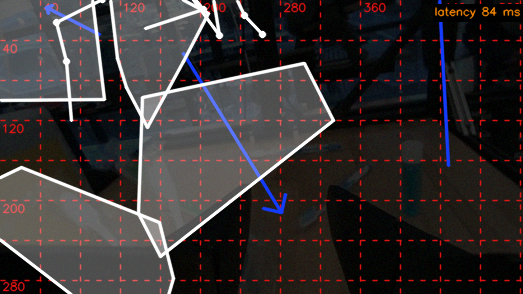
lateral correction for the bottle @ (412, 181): Right
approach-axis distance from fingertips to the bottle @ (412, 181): 18 centimetres
